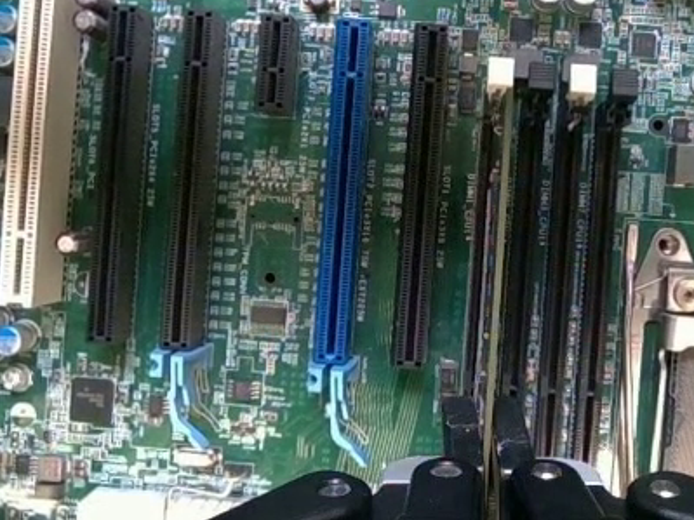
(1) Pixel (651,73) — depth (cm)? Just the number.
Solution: 17.4
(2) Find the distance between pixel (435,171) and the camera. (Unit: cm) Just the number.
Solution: 18.0
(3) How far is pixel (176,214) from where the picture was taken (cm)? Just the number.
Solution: 18.6
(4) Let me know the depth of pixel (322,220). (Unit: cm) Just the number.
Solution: 18.3
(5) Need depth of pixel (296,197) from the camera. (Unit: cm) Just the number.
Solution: 18.9
